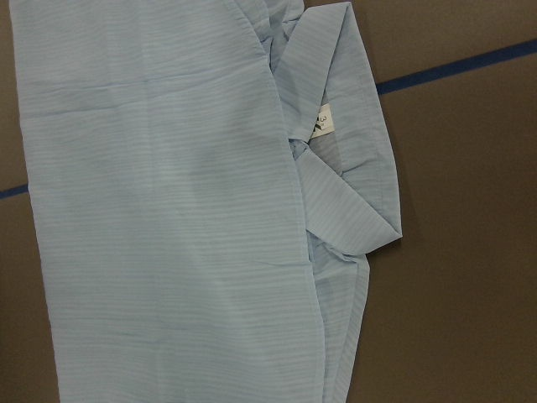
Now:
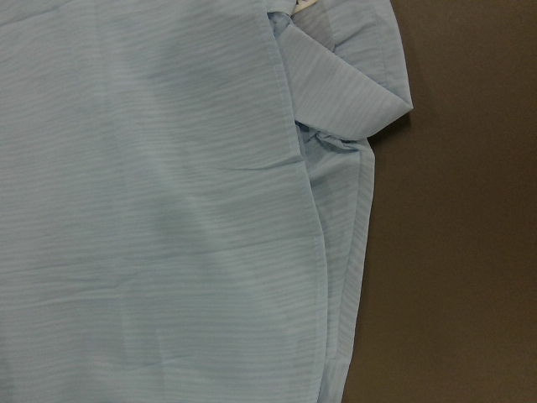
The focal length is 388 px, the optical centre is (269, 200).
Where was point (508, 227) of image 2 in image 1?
[473, 341]
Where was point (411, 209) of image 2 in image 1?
[396, 316]
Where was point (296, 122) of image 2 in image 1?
[307, 230]
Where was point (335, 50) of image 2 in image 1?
[342, 175]
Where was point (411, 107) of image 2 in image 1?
[400, 236]
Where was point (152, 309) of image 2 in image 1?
[181, 366]
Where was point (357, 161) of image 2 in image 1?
[355, 272]
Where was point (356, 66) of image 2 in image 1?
[358, 192]
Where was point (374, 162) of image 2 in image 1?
[369, 272]
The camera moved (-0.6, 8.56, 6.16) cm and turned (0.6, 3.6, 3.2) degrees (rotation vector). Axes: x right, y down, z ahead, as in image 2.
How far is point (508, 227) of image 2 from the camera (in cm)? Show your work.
Match in image 1: (473, 341)
Lens distortion: small
With the camera's turn undone = (473, 341) rotated by (-0.6, -3.6, -3.2) degrees = (451, 331)
Parallax in y = 331 - 227 = 104 px
Pixels from centre = 331 - 200 = 131 px
Depth = (focal length * move down - pixels from centre * move ahead) / parallax = (388 * 8.56 - 131 * 6.16) / 104 = (3321.28 - 806.96) / 104 = 2514.32 / 104 = 24.2 cm
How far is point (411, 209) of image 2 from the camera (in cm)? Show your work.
Match in image 1: (396, 316)
Lens distortion: small
With the camera's turn undone = (396, 316) rotated by (-0.6, -3.6, -3.2) degrees = (376, 312)
Parallax in y = 312 - 209 = 103 px
Pixels from centre = 312 - 200 = 112 px
Depth = (focal length * move down - pixels from centre * move ahead) / parallax = (388 * 8.56 - 112 * 6.16) / 103 = (3321.28 - 689.92) / 103 = 2631.36 / 103 = 25.5 cm
